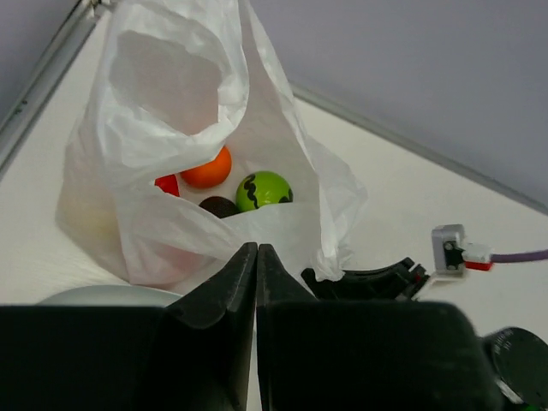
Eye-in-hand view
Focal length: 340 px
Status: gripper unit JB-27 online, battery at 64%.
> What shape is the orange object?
It is round, like a ball.
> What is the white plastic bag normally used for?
It is normally used for carrying or holding things.
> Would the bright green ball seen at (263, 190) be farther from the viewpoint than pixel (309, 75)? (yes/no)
No
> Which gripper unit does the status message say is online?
Unit JB-27.
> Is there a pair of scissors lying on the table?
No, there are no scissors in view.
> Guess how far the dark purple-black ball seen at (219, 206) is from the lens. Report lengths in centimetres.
Measured from the camera, the dark purple-black ball seen at (219, 206) is 45.7 cm away.
